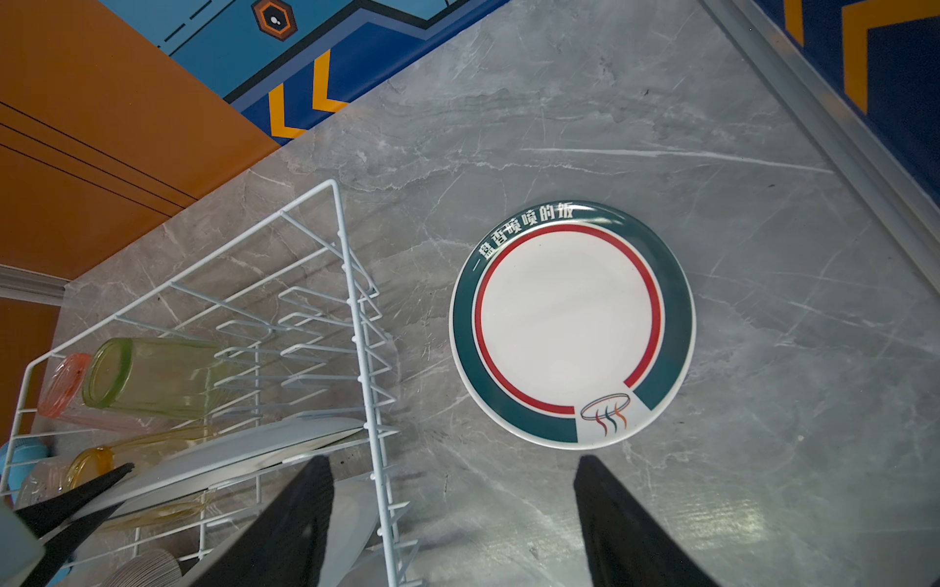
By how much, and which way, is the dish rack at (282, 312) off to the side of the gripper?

21.4 cm left

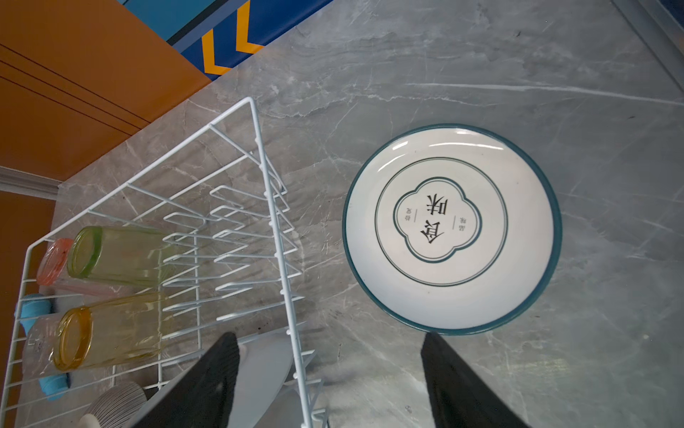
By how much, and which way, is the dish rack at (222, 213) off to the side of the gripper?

17.3 cm left

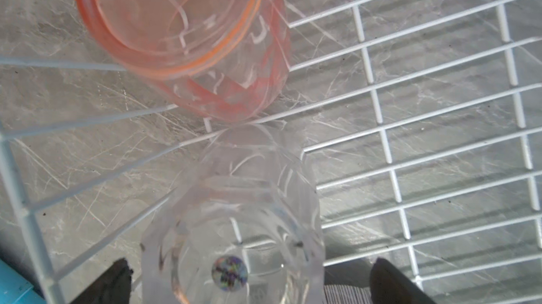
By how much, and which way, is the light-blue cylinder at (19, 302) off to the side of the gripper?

18.4 cm left

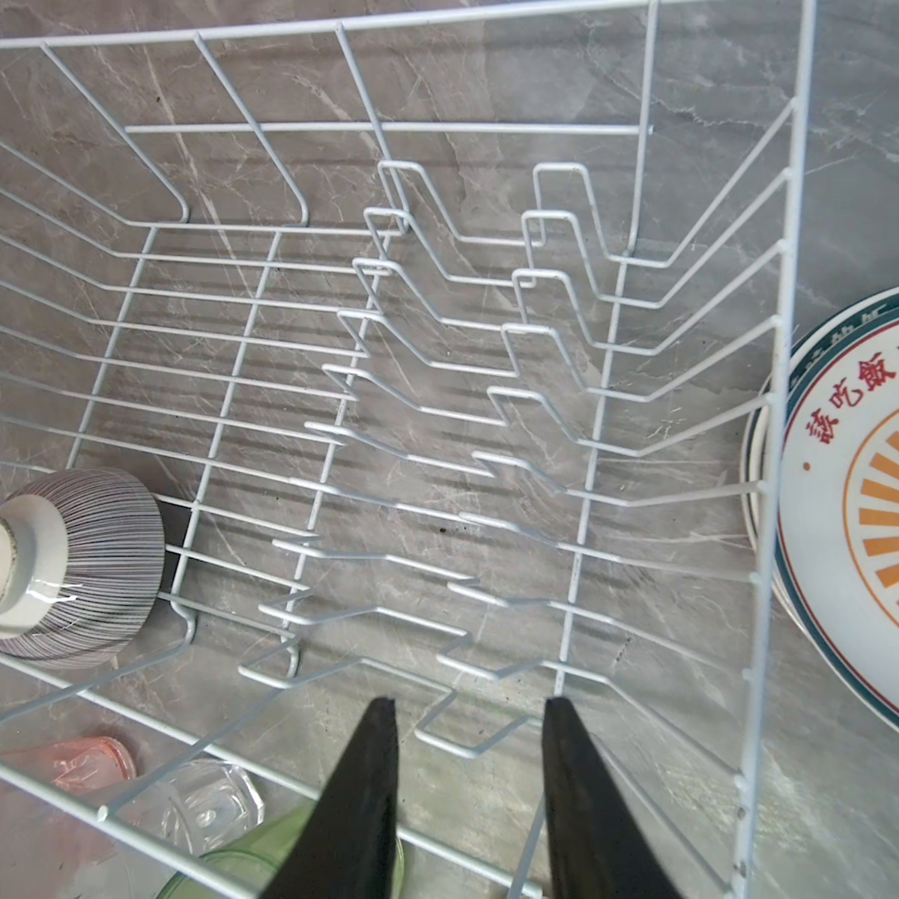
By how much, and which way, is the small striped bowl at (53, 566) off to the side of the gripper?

22.1 cm left

